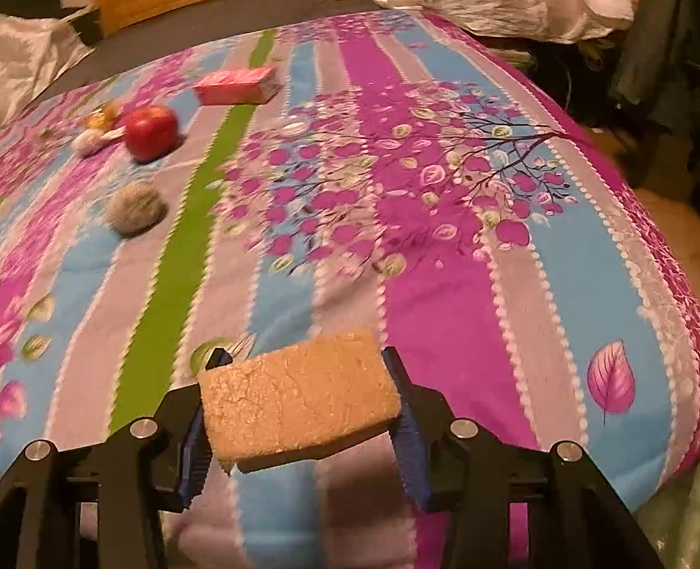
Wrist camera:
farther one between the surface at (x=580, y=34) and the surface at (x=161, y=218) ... the surface at (x=580, y=34)
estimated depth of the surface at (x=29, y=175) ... 458 millimeters
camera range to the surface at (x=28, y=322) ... 251 millimeters
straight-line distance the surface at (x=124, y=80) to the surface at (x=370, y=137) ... 740 millimeters
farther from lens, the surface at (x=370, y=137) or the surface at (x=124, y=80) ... the surface at (x=124, y=80)
